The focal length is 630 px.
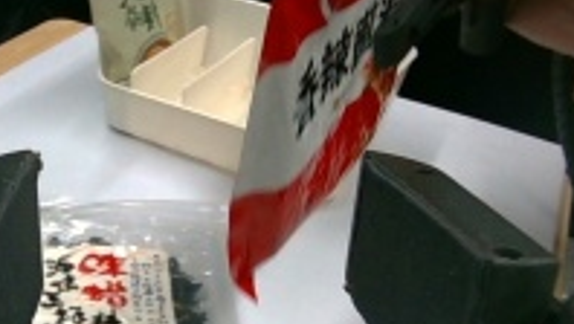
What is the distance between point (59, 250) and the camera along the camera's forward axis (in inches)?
14.97

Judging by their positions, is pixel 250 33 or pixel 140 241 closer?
pixel 140 241

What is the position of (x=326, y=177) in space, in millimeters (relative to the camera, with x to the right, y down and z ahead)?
(17, 8, 308)

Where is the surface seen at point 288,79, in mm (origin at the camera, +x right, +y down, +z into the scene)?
(-1, -28, 228)

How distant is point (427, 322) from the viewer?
0.092 m

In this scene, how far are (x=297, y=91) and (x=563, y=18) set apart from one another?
0.755 ft

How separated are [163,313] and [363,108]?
158 millimetres

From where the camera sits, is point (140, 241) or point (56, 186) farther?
point (56, 186)

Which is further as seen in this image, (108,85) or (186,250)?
(108,85)

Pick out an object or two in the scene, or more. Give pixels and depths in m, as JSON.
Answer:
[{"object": "red packet", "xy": [329, 56], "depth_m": 0.258}]

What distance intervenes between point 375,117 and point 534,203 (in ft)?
0.875

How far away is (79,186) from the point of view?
46.9cm

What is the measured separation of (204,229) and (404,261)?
35.6cm

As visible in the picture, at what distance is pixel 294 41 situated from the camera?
0.223 metres

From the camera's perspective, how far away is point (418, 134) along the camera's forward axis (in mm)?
621

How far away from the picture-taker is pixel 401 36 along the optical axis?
0.999 ft

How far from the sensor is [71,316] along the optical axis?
33.0 cm

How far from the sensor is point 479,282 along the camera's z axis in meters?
0.082
